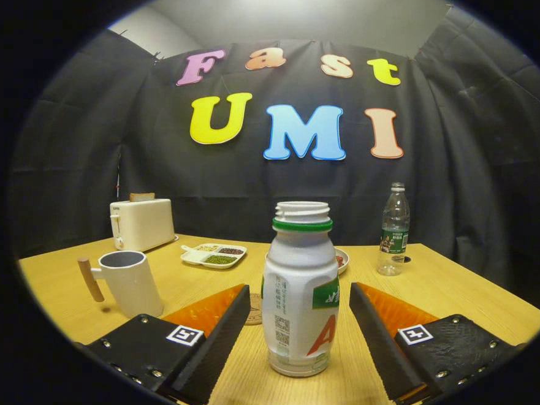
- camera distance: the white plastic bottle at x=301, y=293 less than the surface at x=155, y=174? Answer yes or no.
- Yes.
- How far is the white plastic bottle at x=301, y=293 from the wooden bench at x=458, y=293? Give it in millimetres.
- Estimated: 355 mm.
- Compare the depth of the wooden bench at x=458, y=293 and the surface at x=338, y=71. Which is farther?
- That's the surface at x=338, y=71.
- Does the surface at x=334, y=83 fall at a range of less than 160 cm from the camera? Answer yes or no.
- Yes.
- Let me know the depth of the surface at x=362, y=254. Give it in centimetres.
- 51.2 cm from the camera.
